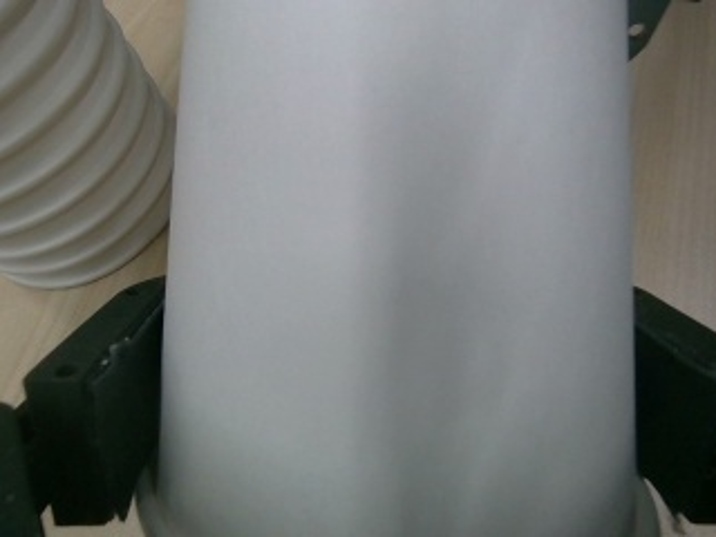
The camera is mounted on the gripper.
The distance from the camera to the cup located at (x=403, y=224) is 5 cm.
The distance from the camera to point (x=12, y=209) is 13 cm.
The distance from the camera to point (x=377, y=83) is 5 cm.
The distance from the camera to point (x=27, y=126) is 11 cm.
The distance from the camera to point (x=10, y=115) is 11 cm.
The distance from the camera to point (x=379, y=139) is 5 cm.
